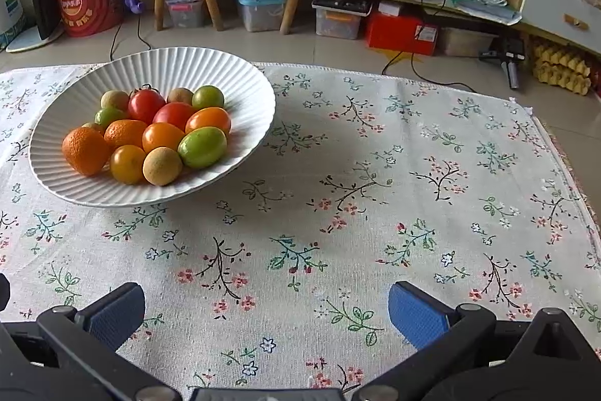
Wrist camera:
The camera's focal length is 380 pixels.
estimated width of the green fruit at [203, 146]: 3 centimetres
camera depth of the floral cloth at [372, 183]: 30 centimetres
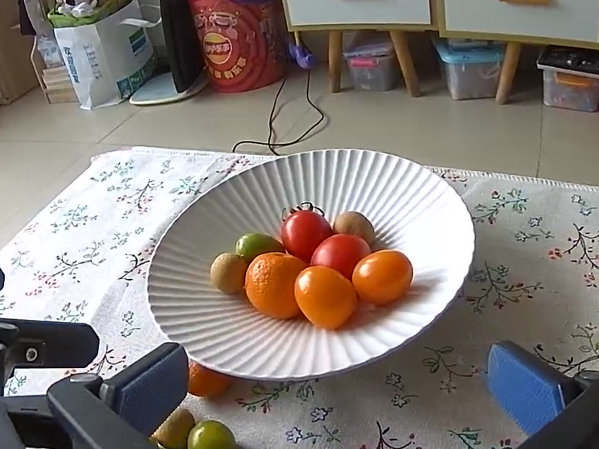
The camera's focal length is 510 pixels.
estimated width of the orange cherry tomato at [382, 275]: 3 centimetres
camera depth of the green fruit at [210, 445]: 24 centimetres
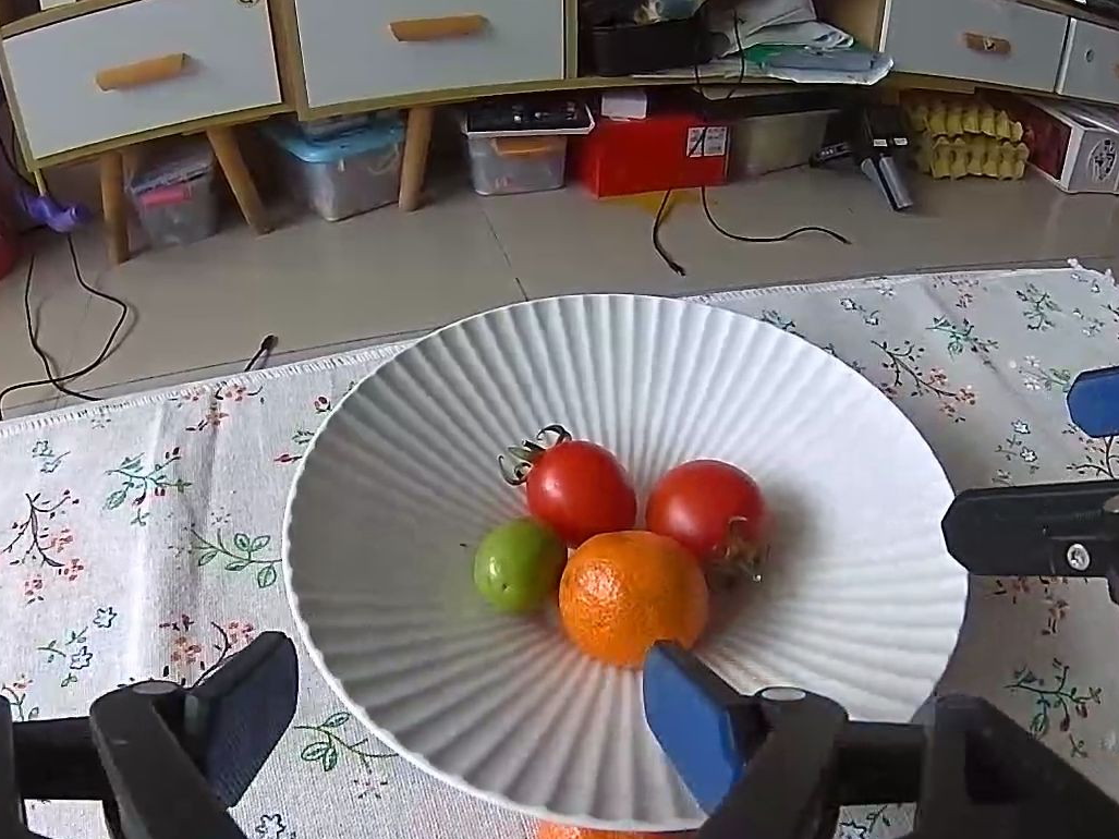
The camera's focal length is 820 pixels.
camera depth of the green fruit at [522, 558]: 23 centimetres
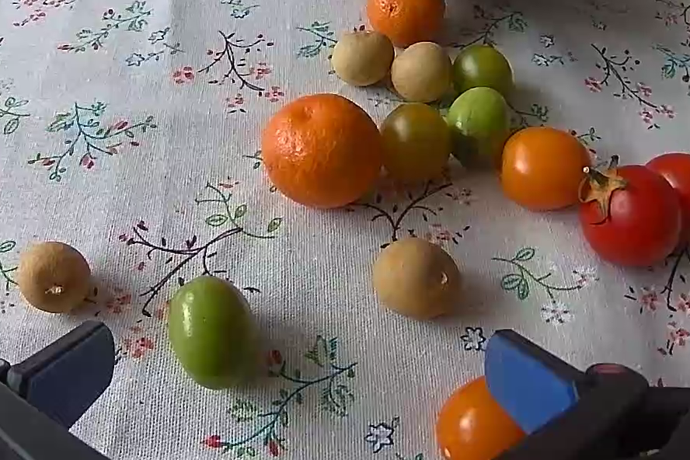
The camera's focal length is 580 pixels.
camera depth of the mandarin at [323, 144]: 19 centimetres
